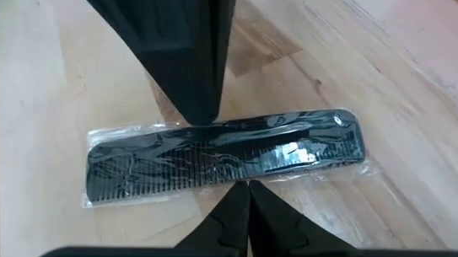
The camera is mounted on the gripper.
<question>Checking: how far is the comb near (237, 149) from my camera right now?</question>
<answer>~12.4 cm</answer>
